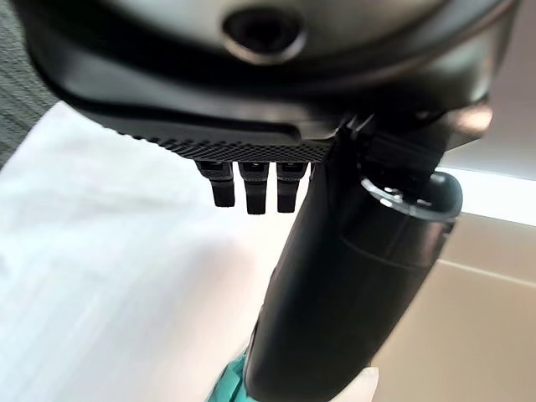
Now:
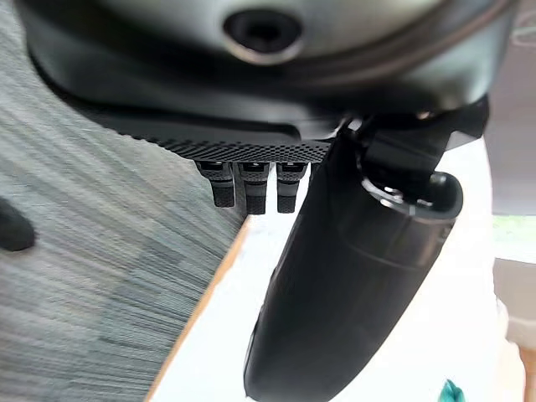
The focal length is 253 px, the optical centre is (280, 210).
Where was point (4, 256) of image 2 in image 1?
out of view
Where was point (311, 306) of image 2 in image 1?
on the gripper
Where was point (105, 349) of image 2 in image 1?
out of view
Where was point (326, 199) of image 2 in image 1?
on the gripper
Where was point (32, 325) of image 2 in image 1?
out of view
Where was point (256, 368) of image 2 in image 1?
on the gripper
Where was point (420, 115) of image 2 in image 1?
on the gripper
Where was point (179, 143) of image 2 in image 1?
on the gripper
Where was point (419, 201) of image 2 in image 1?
on the gripper
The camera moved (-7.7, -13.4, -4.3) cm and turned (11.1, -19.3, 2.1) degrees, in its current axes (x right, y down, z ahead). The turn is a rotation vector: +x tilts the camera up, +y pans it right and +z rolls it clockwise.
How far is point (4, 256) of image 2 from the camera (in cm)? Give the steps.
In image 1: out of view, so can't triangulate
Depth by eye ≈ 48.3 cm
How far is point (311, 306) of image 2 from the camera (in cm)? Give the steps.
In image 1: it moves with the camera, so can't triangulate
Depth by eye ≈ 6.5 cm
